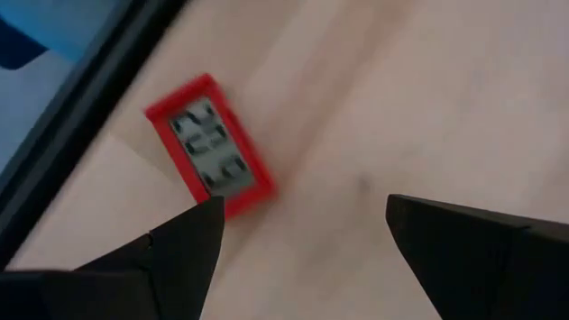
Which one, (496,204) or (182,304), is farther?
(496,204)

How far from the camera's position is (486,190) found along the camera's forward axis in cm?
13.7

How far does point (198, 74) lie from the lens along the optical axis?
0.148m

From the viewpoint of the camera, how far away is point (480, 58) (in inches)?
5.45

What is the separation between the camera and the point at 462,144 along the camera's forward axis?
13.8 centimetres

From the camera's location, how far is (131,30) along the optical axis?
14.4 centimetres

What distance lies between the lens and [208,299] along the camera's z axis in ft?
0.477

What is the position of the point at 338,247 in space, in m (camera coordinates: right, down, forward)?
(0.026, 0.042, 0.142)

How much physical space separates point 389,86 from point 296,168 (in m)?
0.060

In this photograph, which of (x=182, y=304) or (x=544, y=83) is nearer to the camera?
(x=182, y=304)

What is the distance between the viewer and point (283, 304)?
0.143 m

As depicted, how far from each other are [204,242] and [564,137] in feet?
0.540

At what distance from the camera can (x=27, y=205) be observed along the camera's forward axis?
0.150 m

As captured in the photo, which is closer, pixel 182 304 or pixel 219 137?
pixel 182 304

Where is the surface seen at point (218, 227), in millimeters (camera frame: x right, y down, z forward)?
(-22, 23, 100)

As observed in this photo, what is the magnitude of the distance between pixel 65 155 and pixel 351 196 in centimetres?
14.7

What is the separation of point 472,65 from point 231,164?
123 mm

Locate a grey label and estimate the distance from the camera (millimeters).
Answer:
[211, 160], 132 millimeters
